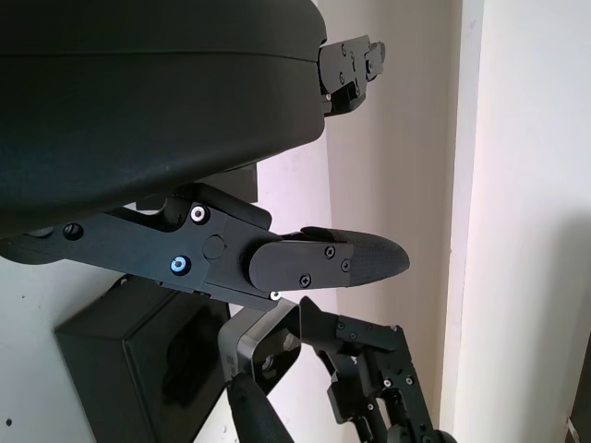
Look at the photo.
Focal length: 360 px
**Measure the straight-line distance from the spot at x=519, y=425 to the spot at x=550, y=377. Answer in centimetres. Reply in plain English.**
9.3 centimeters or so.

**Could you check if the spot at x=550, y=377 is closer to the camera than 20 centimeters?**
no

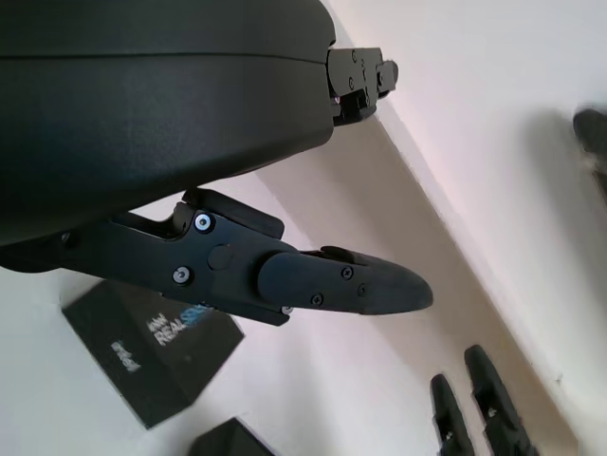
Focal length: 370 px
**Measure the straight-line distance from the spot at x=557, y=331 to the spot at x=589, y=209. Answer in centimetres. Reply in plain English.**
16.6 centimeters or so.

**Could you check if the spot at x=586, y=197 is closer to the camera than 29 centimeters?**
no

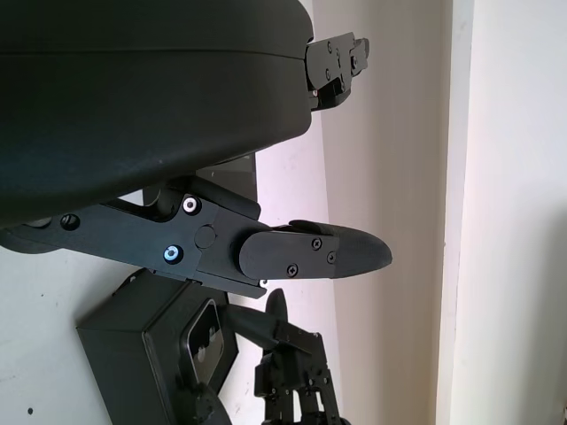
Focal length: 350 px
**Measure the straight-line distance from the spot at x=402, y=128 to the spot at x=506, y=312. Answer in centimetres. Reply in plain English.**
28.6 centimeters or so.

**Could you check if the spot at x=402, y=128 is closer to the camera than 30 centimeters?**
no

